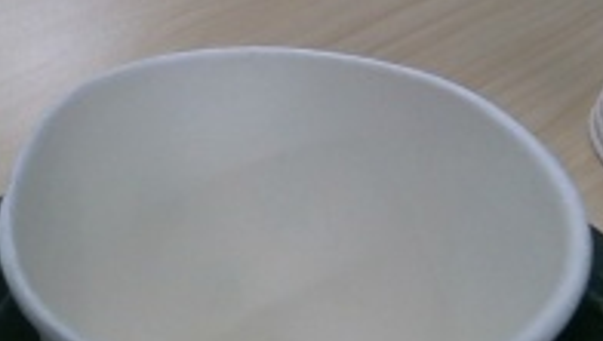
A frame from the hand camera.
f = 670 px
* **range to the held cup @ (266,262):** 109 mm
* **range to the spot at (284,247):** 108 mm
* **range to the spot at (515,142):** 87 mm
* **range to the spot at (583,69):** 274 mm
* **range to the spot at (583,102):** 259 mm
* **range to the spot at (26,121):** 220 mm
